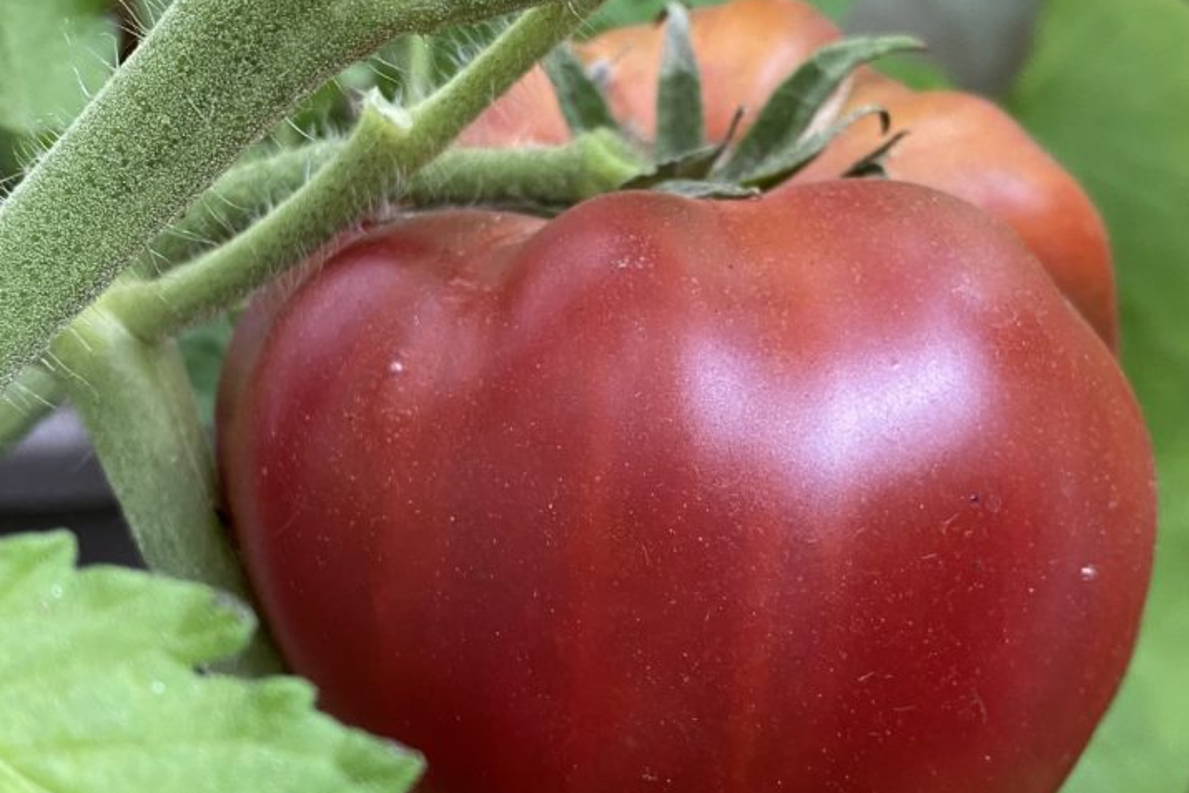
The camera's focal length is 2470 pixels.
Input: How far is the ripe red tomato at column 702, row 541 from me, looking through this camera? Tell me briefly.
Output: Somewhere near 9.6 inches.
